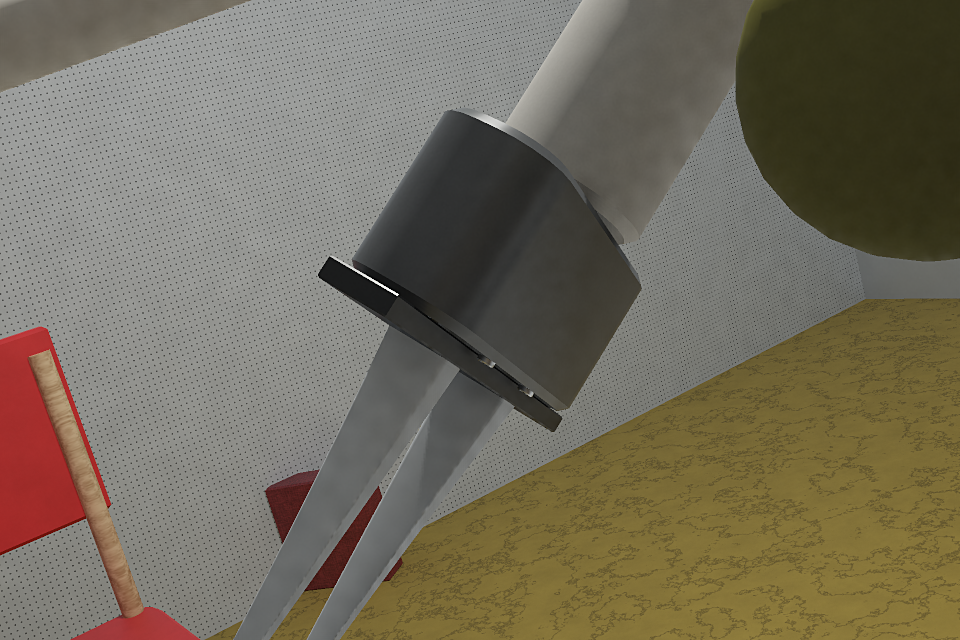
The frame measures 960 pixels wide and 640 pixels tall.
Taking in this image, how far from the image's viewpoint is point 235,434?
2511mm

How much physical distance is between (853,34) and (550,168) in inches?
4.14

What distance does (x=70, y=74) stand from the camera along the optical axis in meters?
2.308

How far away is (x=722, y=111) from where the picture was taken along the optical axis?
3320 millimetres

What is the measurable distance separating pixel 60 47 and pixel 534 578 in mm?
2254

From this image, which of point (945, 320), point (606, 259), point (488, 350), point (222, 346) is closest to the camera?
point (488, 350)

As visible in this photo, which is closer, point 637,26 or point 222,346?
point 637,26

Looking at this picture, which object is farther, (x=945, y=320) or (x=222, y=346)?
(x=945, y=320)

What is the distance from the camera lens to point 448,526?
273.5cm

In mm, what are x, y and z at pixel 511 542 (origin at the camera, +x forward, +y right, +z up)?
(2530, 71, -504)

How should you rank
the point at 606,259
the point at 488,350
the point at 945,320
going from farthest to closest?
1. the point at 945,320
2. the point at 606,259
3. the point at 488,350

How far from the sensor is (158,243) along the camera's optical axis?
2411 millimetres

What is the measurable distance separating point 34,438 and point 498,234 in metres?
1.263

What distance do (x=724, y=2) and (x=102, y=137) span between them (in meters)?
2.239

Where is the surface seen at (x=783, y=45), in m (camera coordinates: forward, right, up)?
(0.178, 0.048, 0.044)

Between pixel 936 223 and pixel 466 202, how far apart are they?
0.376 ft

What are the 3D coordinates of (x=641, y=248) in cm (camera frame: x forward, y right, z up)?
(315.5, 45.6, 20.2)

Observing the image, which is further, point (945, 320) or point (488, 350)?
point (945, 320)

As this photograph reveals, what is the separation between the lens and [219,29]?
2479mm

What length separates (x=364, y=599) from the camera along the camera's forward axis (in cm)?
32.2

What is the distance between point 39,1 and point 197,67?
96.04 inches

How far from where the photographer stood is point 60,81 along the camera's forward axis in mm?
2297

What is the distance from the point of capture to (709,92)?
304mm
